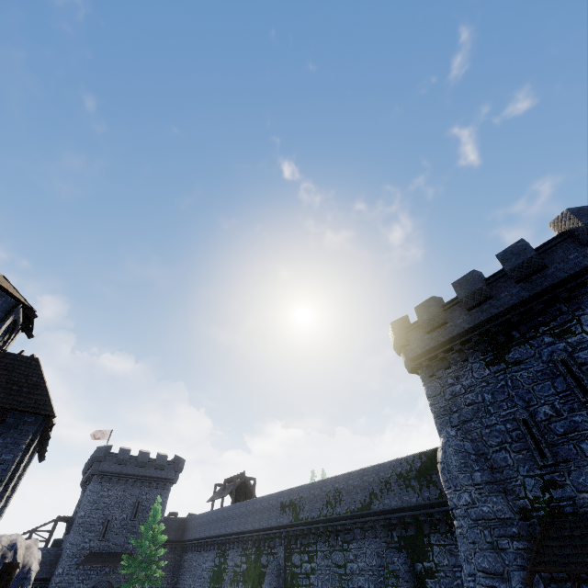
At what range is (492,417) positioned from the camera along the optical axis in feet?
43.3

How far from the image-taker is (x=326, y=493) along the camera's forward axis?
2270 centimetres

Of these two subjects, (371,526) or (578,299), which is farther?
(371,526)

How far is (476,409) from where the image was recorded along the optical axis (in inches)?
547

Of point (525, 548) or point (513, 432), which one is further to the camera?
point (513, 432)

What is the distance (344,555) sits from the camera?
20016 millimetres

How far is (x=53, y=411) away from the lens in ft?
43.5

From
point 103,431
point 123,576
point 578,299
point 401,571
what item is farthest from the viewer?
point 103,431

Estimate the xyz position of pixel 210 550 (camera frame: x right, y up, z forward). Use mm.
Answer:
(-9686, -29915, 34250)

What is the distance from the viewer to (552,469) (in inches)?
431

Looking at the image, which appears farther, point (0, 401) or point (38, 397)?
point (38, 397)

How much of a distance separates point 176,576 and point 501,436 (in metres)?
46.9

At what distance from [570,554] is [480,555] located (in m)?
2.92

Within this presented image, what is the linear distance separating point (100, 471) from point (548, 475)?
4627 centimetres

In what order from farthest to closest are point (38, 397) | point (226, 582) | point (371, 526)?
point (226, 582) > point (371, 526) > point (38, 397)

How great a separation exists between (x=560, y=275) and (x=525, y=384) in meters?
4.98

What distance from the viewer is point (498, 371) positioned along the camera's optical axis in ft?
45.0

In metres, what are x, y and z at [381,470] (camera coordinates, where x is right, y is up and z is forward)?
(5.85, -11.79, 19.59)

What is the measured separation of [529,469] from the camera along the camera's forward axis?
37.6 feet

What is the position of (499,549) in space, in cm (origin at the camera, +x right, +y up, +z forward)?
(758, -945, 1086)

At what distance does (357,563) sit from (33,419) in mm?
20538

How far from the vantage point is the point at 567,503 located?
33.8 ft

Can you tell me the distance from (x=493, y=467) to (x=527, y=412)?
275cm
